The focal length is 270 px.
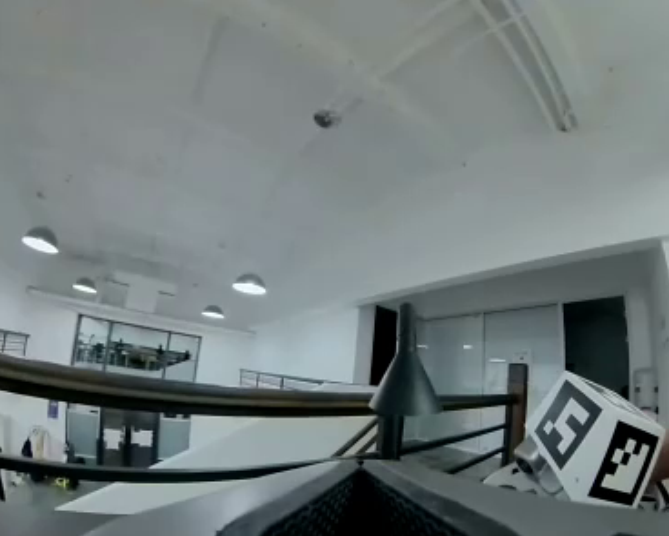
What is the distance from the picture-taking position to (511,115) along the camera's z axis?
2.388m

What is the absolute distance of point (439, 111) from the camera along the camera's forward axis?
8.641 feet

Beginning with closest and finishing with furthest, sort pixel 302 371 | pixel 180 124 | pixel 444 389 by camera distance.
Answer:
pixel 180 124
pixel 444 389
pixel 302 371

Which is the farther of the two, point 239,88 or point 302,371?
point 302,371

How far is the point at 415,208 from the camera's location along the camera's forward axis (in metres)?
3.482

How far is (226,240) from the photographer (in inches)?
207.64

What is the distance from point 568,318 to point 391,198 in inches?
123.74

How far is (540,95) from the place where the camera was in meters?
1.914

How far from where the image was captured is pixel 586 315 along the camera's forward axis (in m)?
2.956

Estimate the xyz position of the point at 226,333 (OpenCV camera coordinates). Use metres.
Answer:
(-3.030, 1.727, 7.288)

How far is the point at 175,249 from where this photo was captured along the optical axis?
5.577 meters

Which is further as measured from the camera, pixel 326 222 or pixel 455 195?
pixel 326 222

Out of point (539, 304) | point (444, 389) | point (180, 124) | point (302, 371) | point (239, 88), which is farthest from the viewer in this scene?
point (302, 371)

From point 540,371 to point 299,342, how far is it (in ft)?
14.557

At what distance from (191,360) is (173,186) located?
15.662 ft

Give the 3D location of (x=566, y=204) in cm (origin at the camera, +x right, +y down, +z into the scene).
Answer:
(200.9, -66.6, 198.7)

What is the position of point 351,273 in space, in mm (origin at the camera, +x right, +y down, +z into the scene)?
(255, 77, 4131)

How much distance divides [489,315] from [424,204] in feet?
7.707

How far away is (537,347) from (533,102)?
10.769ft

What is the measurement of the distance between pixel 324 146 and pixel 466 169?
1682 millimetres

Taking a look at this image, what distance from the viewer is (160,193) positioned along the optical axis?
13.544 feet

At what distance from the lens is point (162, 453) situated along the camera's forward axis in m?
6.095

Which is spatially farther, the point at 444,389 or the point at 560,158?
the point at 444,389
